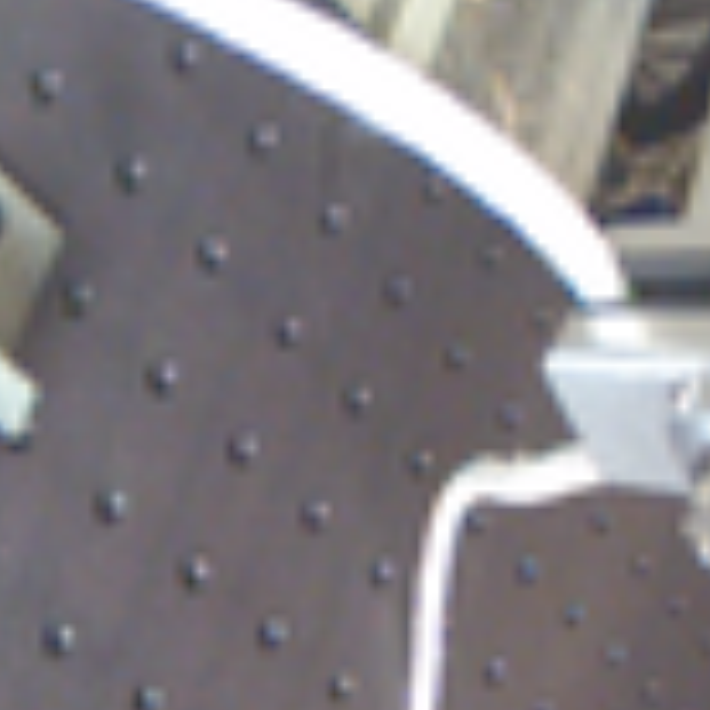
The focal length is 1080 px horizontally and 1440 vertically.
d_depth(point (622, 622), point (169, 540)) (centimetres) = 10.2
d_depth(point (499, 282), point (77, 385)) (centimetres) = 7.5
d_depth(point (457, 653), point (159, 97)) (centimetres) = 5.9
